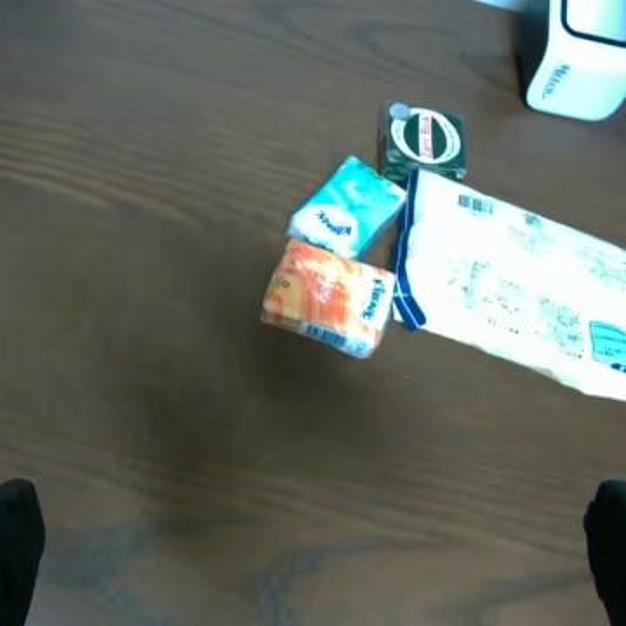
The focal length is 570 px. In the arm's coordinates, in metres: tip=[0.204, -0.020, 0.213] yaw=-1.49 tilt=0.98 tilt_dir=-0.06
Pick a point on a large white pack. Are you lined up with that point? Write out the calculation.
Large white pack: at (520, 287)
Going straight down, the gripper lands at: (218, 587)
Offset right in the image ≈ 0.175 m
Offset up in the image ≈ 0.173 m
Image right, in the arm's axes = (cos(yaw), sin(yaw)) = (cos(-1.49), sin(-1.49)) = (0.081, -0.997)
Image up, in the arm's axes = (-sin(yaw), cos(yaw)) = (0.997, 0.081)
Move = offset right · image right + offset up · image up = 0.175 · (0.081, -0.997) + 0.173 · (0.997, 0.081) = (0.187, -0.160) m
Goal = tip + move = (0.204, -0.020) + (0.187, -0.160) = (0.391, -0.180) m
Distance to move = √(0.187² + (-0.160)²) = 0.246 m
Lined up (within 0.02 m)? 0.246 ≥ 0.02, so no
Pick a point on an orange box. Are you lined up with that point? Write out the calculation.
Orange box: at (327, 298)
Going straight down, the gripper lands at: (218, 587)
Offset right in the image ≈ 0.051 m
Offset up in the image ≈ 0.158 m
Image right, in the arm's axes = (cos(yaw), sin(yaw)) = (cos(-1.49), sin(-1.49)) = (0.081, -0.997)
Image up, in the arm's axes = (-sin(yaw), cos(yaw)) = (0.997, 0.081)
Move = offset right · image right + offset up · image up = 0.051 · (0.081, -0.997) + 0.158 · (0.997, 0.081) = (0.162, -0.038) m
Goal = tip + move = (0.204, -0.020) + (0.162, -0.038) = (0.366, -0.058) m
Distance to move = √(0.162² + (-0.038)²) = 0.166 m
Lined up (within 0.02 m)? 0.166 ≥ 0.02, so no
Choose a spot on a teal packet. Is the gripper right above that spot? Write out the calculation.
Teal packet: at (343, 218)
Going straight down, the gripper lands at: (218, 587)
Offset right in the image ≈ 0.061 m
Offset up in the image ≈ 0.217 m
Image right, in the arm's axes = (cos(yaw), sin(yaw)) = (cos(-1.49), sin(-1.49)) = (0.081, -0.997)
Image up, in the arm's axes = (-sin(yaw), cos(yaw)) = (0.997, 0.081)
Move = offset right · image right + offset up · image up = 0.061 · (0.081, -0.997) + 0.217 · (0.997, 0.081) = (0.221, -0.043) m
Goal = tip + move = (0.204, -0.020) + (0.221, -0.043) = (0.425, -0.063) m
Distance to move = √(0.221² + (-0.043)²) = 0.225 m
Lined up (within 0.02 m)? 0.225 ≥ 0.02, so no
